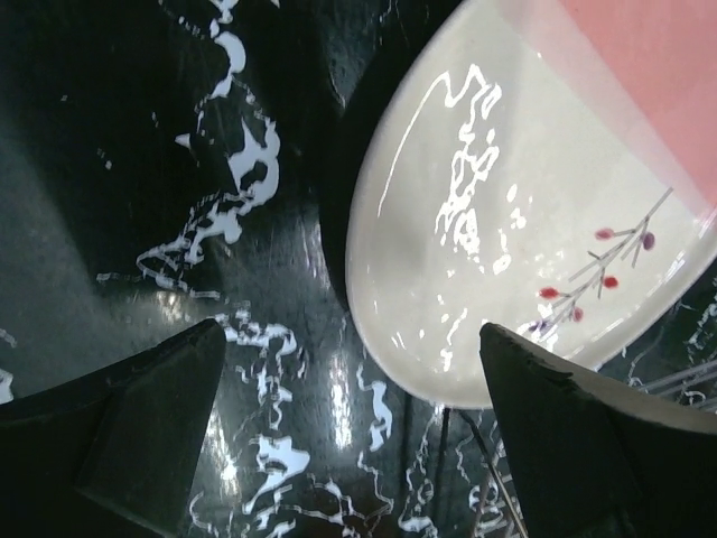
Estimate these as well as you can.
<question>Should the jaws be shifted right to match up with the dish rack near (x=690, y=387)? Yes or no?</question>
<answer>Yes.</answer>
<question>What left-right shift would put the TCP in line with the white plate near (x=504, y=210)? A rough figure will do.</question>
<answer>Right: 59 mm.</answer>
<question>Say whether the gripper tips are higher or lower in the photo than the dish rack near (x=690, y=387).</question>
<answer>Higher.</answer>
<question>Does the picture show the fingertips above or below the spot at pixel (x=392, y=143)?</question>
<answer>Below.</answer>
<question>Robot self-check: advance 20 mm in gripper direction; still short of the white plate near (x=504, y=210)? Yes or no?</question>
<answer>Yes.</answer>
